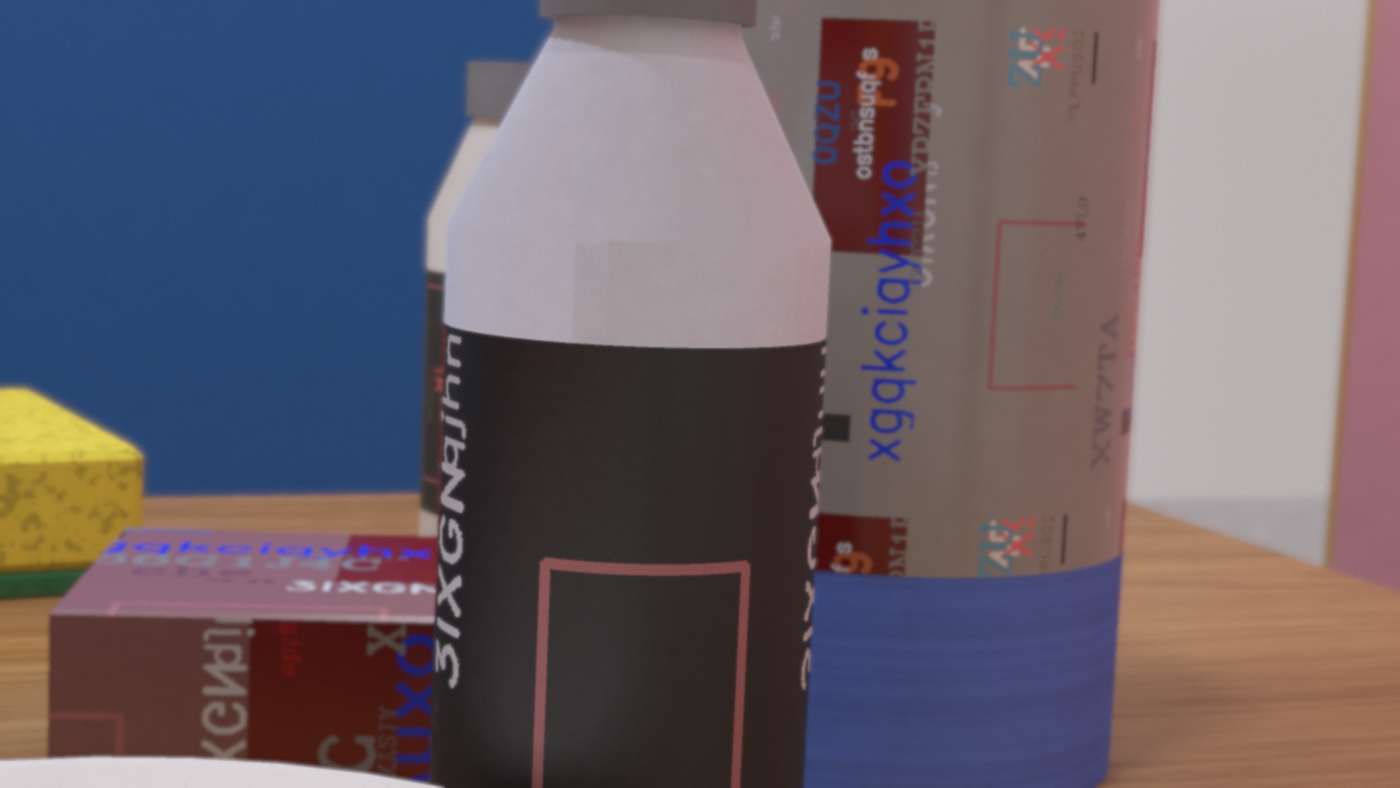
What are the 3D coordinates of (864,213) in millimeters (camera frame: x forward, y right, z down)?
(349, 26, -29)

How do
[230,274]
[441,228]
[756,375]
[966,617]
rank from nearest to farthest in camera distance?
1. [756,375]
2. [966,617]
3. [441,228]
4. [230,274]

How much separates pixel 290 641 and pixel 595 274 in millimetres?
108

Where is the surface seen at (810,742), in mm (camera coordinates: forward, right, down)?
(360, 18, 57)

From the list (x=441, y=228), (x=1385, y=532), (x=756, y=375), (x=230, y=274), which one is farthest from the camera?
(x=230, y=274)

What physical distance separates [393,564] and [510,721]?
114 mm

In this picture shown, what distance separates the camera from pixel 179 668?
0.358 metres

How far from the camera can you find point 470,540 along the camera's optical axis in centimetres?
29.6

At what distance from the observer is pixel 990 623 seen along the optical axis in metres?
0.359

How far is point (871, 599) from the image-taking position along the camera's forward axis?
35.6 centimetres

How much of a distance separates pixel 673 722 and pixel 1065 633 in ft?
0.330

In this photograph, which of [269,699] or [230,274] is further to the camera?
[230,274]

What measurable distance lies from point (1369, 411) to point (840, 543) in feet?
1.485

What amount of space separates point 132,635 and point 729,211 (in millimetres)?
134

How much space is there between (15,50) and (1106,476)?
26.11 inches

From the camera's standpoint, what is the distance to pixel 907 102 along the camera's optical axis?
0.346 metres

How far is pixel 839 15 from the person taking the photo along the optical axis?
13.65 inches

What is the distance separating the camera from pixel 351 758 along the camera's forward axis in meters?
0.363

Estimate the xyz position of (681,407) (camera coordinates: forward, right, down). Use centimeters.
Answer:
(28.6, -0.2, 0.2)

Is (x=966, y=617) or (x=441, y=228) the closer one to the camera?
(x=966, y=617)

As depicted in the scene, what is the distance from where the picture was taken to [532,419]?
288 mm

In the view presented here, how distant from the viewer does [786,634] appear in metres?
0.301

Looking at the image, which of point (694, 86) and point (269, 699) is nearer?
point (694, 86)
